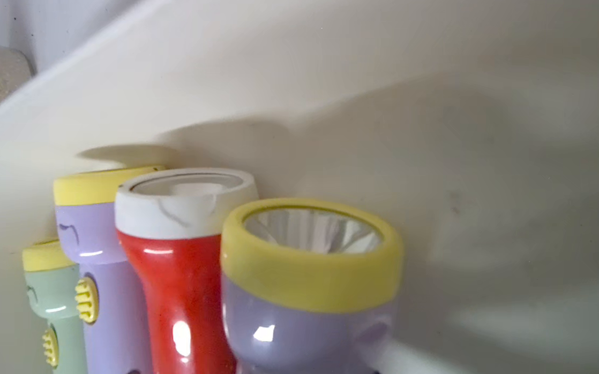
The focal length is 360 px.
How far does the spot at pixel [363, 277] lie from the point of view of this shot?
around 7.7 cm
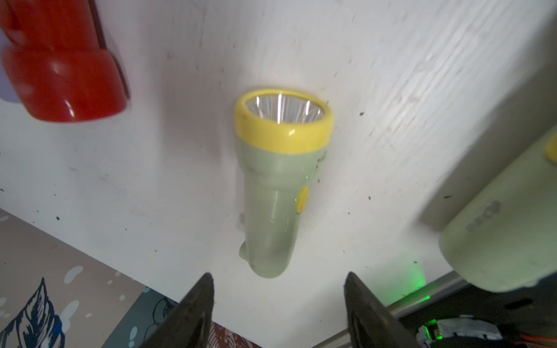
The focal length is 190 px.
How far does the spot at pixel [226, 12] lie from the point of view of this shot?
around 9.8 cm
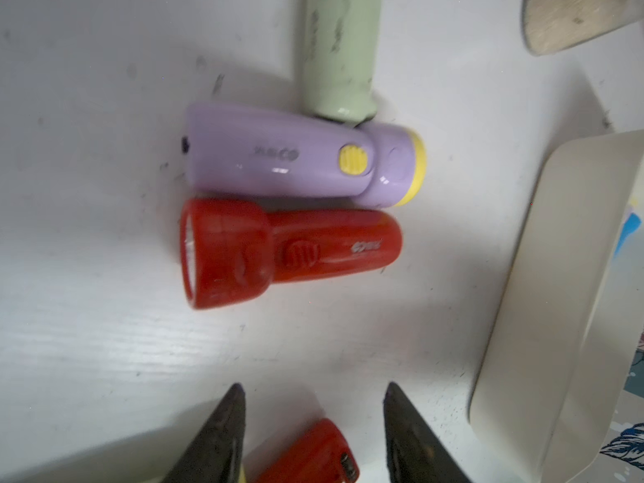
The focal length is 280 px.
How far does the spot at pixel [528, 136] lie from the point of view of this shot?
around 29.5 cm
